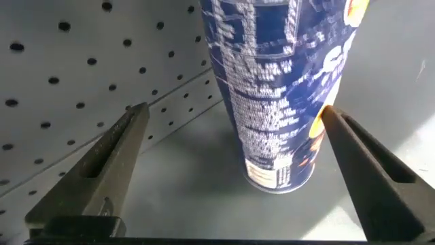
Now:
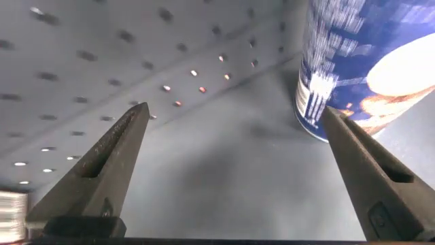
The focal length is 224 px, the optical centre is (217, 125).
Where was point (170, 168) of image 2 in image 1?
[151, 192]
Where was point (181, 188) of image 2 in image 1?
[162, 208]
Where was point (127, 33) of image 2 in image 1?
[113, 85]
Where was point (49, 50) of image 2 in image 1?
[50, 104]
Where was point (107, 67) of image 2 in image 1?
[94, 112]
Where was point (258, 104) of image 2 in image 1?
[217, 128]
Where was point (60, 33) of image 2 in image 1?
[61, 90]
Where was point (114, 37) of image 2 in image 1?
[103, 89]
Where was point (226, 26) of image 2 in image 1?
[187, 73]
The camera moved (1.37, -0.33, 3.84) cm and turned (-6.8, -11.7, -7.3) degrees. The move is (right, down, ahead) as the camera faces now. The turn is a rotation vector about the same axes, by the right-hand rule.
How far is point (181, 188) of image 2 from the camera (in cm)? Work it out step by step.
In image 1: (162, 208)
Lens distortion: small
Corrected for the turn = (162, 208) rotated by (6.8, 11.7, 7.3) degrees = (202, 173)
Disparity in x = 202 − 181 = 21 px
Pixels from centre = 202 − 217 = -15 px
Depth = (focal length × move right − pixels from centre × move ahead) ÷ disparity = (224 × 1.37 − (-15) × 3.84) ÷ 21 = (306.88 − (-57.6)) ÷ 21 = 364.48 ÷ 21 = 17.4 cm
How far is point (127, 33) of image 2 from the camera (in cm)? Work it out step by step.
In image 1: (113, 85)
Lens distortion: small
Corrected for the turn = (113, 85) rotated by (6.8, 11.7, 7.3) degrees = (169, 51)
Disparity in x = 169 − 127 = 42 px
Pixels from centre = 169 − 217 = -48 px
Depth = (focal length × move right − pixels from centre × move ahead) ÷ disparity = (224 × 1.37 − (-48) × 3.84) ÷ 42 = (306.88 − (-184.32)) ÷ 42 = 491.2 ÷ 42 = 11.7 cm
